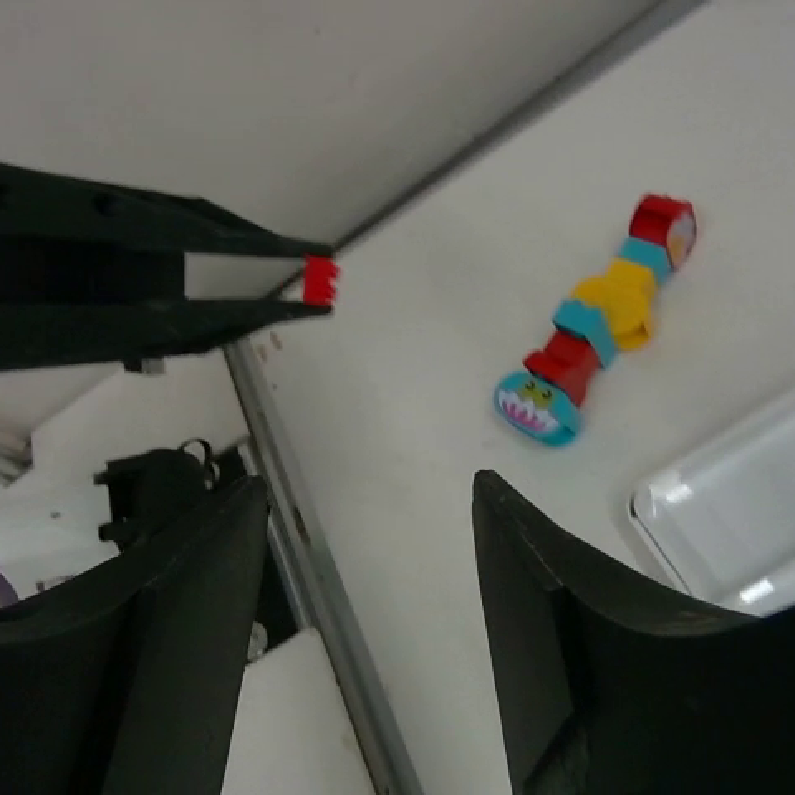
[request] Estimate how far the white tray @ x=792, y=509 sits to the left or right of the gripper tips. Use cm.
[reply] I need to move sideways to line up with the white tray @ x=792, y=509, and the move is 25.9 cm right.
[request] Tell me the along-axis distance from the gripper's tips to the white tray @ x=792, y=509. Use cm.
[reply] Projected onto the approach axis, the distance from the fingertips to the white tray @ x=792, y=509 comes to 12.9 cm.
